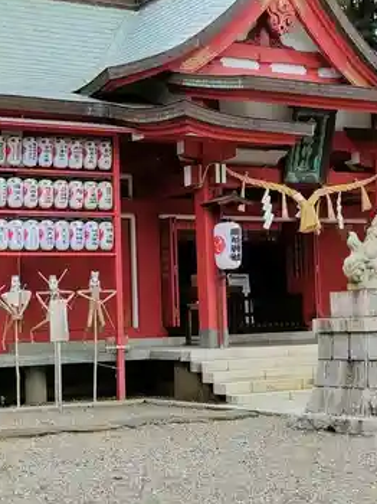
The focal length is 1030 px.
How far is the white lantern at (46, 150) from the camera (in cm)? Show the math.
Edge pixels: (45, 136), (45, 167)
True size ≈ 40.5 cm
Size in pixels = 167 − 136 = 31 px
Depth = focal length × true size / size in pixels = 1030 × 40.5 / 31 = 1345.6 cm
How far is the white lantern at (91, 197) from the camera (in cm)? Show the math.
Edge pixels: (90, 181), (90, 210)
True size ≈ 38.8 cm
Size in pixels = 210 − 181 = 29 px
Depth = focal length × true size / size in pixels = 1030 × 38.8 / 29 = 1378.1 cm
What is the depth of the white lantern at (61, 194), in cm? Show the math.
Edge pixels: (61, 179), (61, 209)
True size ≈ 38.3 cm
Size in pixels = 209 − 179 = 30 px
Depth = focal length × true size / size in pixels = 1030 × 38.3 / 30 = 1315.0 cm
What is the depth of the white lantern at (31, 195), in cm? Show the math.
Edge pixels: (30, 178), (30, 208)
True size ≈ 39.2 cm
Size in pixels = 208 − 178 = 30 px
Depth = focal length × true size / size in pixels = 1030 × 39.2 / 30 = 1345.9 cm
